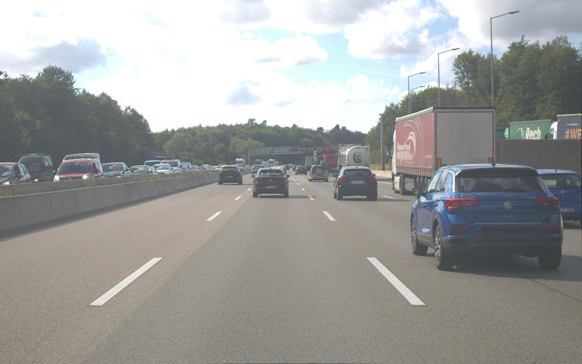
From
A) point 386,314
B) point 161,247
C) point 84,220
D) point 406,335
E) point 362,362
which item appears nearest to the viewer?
point 362,362

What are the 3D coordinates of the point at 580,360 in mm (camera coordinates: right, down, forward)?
(2280, 1411, 8116)

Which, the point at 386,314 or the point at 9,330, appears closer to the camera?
the point at 9,330

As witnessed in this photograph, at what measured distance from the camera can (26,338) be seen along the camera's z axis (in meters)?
9.15

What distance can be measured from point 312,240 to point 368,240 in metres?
1.16

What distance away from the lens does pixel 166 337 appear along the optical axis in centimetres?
926

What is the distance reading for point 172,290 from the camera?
42.1ft

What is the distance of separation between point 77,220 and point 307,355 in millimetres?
20734

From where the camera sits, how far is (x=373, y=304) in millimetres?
11528

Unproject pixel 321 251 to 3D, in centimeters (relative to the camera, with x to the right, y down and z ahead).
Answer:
(58, 130, 1865)

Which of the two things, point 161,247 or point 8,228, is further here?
point 8,228

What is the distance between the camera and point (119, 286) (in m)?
13.1

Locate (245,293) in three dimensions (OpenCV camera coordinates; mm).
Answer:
(-528, 1377, 12464)

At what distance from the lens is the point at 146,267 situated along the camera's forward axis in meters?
15.6

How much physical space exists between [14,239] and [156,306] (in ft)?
36.4

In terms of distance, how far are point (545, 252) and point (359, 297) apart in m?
2.66

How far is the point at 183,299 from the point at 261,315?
161cm

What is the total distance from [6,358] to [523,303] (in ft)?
19.2

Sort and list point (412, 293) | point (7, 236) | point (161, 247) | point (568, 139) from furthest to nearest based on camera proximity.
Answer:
1. point (568, 139)
2. point (7, 236)
3. point (161, 247)
4. point (412, 293)

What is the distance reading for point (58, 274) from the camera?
14.5 metres

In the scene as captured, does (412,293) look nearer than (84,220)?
Yes

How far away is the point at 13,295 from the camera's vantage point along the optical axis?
12.3 meters

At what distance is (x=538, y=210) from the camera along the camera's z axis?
13.1m
